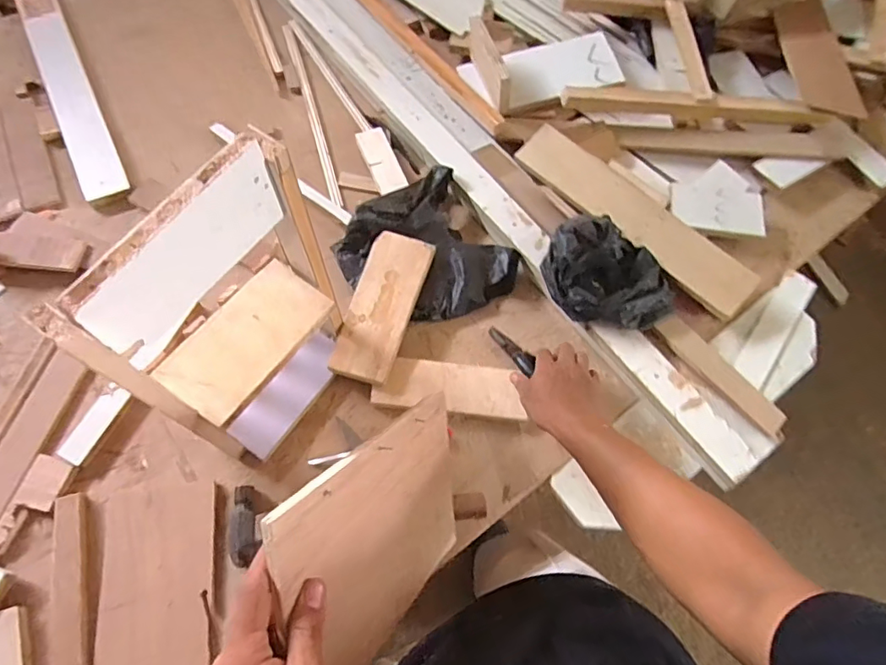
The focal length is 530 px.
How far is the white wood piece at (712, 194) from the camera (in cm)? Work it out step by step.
Opposite edges: (670, 198), (762, 198)
Actual span ≈ 15.1 cm
Apparent span = 762 - 670 = 92 px
Distance = focal length * actual span / apparent span = 530 * 15.1 / 92 = 87.0 cm
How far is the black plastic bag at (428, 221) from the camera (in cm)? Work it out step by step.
Opposite edges: (333, 247), (521, 258)
Actual span ≈ 28.1 cm
Apparent span = sqrt((521 - 333)^2 + (258 - 247)^2) = 188 px
Distance = focal length * actual span / apparent span = 530 * 28.1 / 188 = 79.2 cm
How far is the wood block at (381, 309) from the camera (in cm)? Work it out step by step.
Opposite edges: (407, 237), (355, 380)
Actual span ≈ 21.4 cm
Apparent span = sqrt((407 - 355)^2 + (380 - 237)^2) = 152 px
Distance = focal length * actual span / apparent span = 530 * 21.4 / 152 = 74.6 cm
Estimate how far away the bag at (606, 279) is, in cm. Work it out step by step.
Opposite edges: (540, 273), (666, 273)
Actual span ≈ 17.9 cm
Apparent span = 666 - 540 = 126 px
Distance = focal length * actual span / apparent span = 530 * 17.9 / 126 = 75.3 cm
